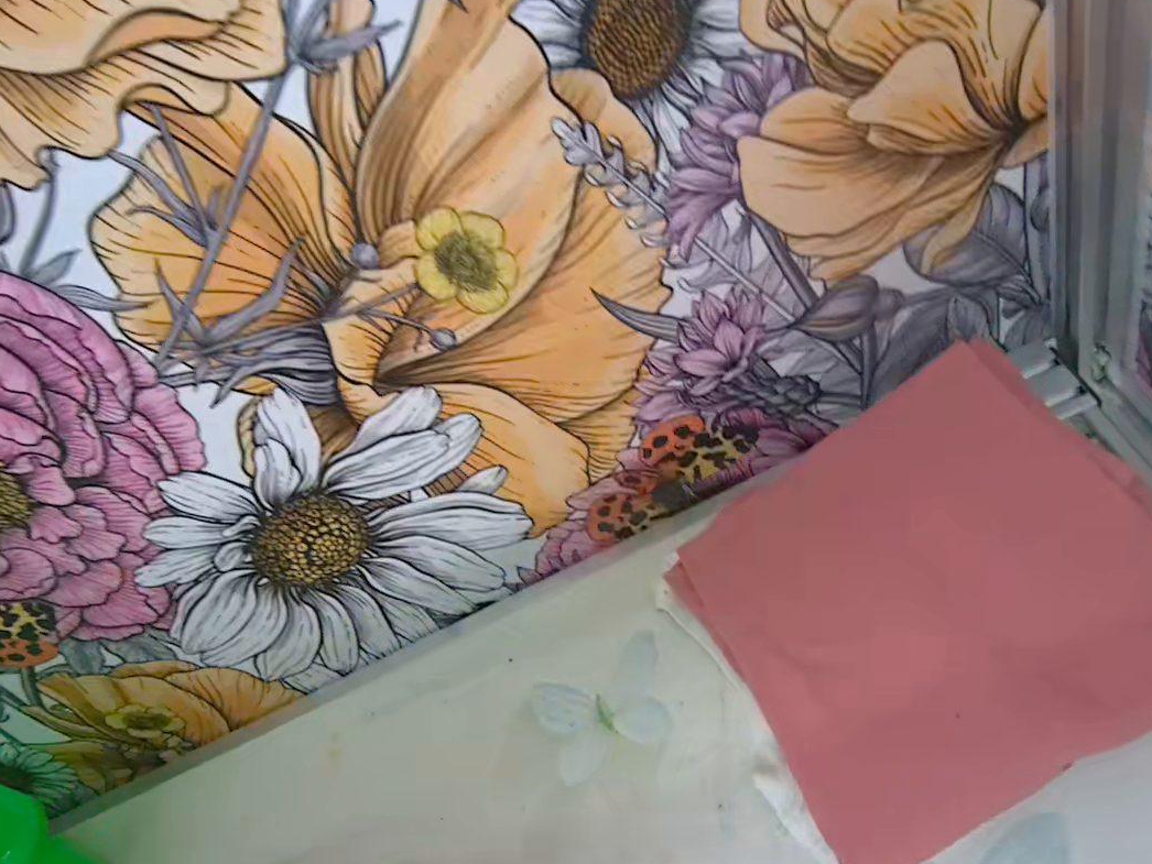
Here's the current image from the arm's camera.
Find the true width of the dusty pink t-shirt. approximately 23.1cm
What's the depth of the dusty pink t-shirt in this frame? approximately 39.5cm
